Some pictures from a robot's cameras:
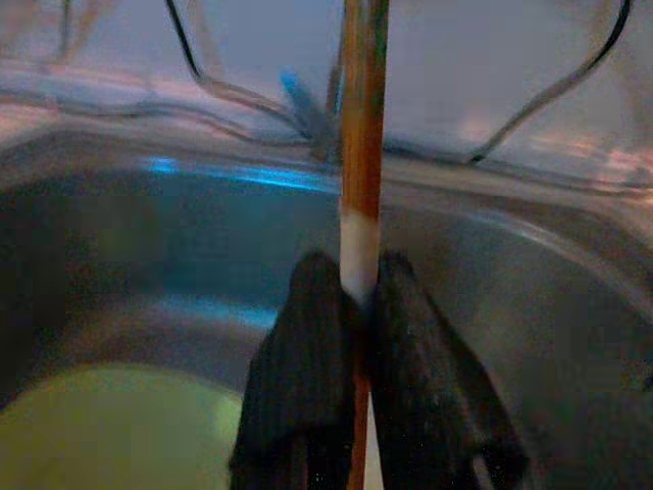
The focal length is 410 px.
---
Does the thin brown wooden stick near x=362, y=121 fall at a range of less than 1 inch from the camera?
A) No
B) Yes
A

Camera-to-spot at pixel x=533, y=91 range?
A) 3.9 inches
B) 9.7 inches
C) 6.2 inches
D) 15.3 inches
D

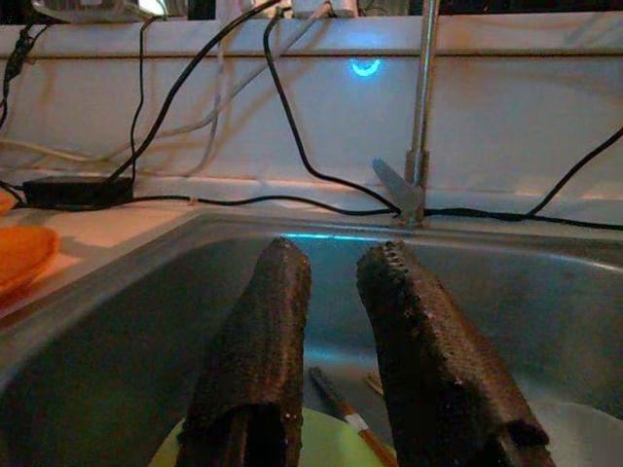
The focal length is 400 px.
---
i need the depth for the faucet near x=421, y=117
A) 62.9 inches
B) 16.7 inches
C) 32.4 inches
B

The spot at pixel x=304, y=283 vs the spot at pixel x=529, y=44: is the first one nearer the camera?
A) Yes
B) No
A

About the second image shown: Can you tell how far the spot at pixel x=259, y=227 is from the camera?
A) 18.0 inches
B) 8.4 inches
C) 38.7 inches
A

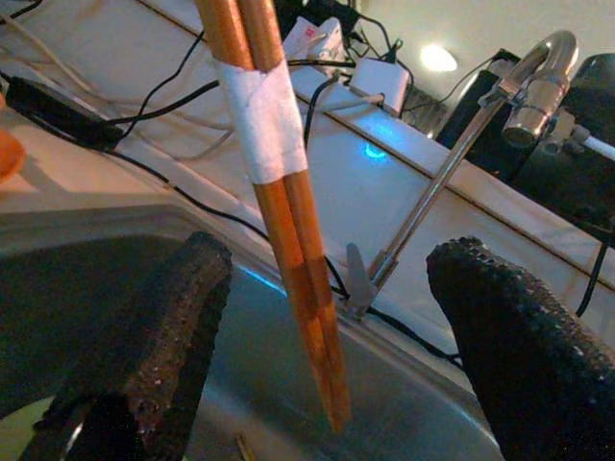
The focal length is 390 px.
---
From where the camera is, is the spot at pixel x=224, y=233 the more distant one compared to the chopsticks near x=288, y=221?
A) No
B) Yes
B

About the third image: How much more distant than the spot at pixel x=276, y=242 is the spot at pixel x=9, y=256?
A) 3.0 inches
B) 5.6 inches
B

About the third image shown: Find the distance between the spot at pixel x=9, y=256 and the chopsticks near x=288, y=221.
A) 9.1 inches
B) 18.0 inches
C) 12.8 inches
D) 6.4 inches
A

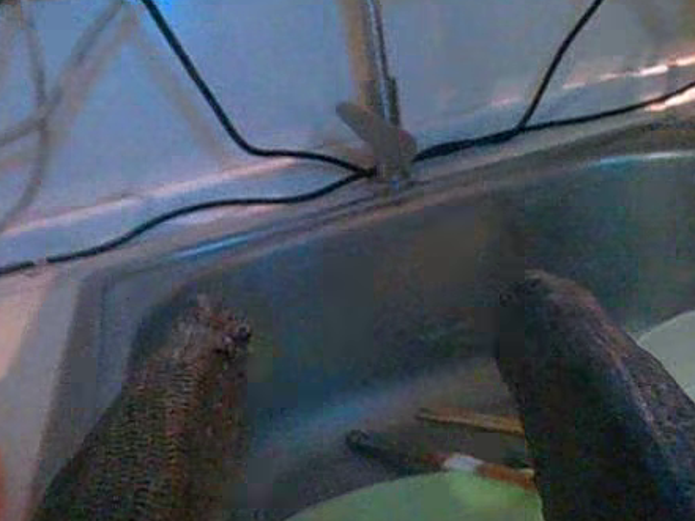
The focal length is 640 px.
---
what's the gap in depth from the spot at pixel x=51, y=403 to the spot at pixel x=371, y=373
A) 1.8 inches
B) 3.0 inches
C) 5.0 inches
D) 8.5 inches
D

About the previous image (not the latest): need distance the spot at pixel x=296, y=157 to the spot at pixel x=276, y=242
0.8 inches.

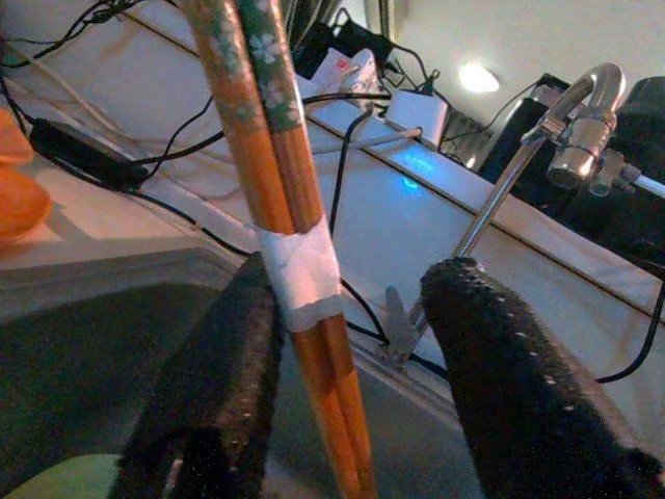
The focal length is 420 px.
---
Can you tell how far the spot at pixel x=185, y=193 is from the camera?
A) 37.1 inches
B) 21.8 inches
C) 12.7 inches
B

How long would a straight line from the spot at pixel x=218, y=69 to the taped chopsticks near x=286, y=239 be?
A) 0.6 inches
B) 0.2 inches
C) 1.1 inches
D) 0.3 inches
C

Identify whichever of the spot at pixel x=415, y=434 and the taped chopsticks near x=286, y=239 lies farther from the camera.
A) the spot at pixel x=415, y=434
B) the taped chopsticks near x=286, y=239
A

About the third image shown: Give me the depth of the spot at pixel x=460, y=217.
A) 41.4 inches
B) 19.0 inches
B

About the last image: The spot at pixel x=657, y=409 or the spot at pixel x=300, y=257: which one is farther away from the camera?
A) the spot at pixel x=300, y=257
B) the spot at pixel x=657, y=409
B

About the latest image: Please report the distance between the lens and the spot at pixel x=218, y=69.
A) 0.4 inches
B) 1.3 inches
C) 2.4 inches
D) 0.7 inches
C

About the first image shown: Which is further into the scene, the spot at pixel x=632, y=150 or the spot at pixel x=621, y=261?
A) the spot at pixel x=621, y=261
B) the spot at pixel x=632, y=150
B

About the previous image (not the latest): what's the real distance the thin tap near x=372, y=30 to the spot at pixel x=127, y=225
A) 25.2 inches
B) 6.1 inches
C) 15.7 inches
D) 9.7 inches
D

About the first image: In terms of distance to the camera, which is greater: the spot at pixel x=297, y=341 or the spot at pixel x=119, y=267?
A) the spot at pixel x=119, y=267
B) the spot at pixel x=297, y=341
A

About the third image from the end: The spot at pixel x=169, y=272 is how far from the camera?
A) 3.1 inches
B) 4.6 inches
A

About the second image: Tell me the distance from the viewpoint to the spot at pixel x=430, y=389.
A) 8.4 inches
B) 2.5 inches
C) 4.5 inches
B

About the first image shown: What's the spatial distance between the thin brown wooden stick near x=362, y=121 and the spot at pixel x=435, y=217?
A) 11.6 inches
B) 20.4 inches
A

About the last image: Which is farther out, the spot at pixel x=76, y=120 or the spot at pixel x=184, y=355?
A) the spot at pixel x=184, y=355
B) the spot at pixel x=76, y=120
B

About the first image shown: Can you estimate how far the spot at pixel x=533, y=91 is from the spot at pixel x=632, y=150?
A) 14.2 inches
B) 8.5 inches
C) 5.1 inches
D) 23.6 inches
C

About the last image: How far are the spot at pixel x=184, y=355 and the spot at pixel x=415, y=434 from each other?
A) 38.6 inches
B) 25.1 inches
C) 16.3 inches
C

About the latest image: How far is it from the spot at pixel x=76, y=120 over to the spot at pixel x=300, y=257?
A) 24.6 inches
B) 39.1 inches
A

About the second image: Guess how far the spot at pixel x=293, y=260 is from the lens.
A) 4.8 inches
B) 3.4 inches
B

